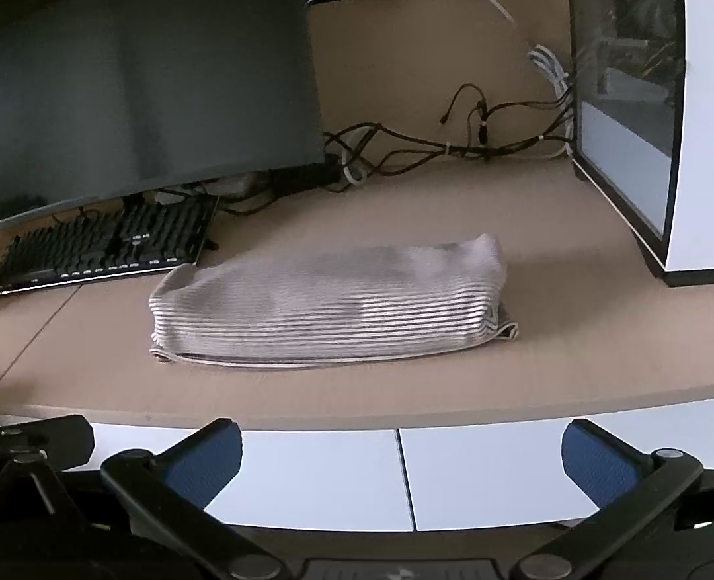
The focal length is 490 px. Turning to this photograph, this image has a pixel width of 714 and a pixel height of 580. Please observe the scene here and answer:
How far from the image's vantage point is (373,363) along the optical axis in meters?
0.405

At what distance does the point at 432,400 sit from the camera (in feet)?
1.187

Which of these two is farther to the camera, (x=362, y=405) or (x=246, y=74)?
(x=246, y=74)

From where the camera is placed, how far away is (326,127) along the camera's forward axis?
31.13 inches

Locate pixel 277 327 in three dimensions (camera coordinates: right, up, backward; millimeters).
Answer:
(-64, -30, -399)

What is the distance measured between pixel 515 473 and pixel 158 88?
620 mm

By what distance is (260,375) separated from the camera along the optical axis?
0.414m

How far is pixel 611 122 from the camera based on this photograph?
0.535 m

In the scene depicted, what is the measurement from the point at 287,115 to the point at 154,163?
0.207 m

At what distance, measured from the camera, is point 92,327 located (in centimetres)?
53.3

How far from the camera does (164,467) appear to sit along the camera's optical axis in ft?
0.304

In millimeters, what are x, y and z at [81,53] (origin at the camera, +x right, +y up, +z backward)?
(-404, 340, -578)

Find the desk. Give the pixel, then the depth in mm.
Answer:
(625,339), 376 mm

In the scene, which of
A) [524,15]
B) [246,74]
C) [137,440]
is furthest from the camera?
[524,15]

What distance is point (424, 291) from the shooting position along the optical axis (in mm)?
386

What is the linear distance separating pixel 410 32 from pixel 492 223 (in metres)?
0.352

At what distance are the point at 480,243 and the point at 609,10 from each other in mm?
348
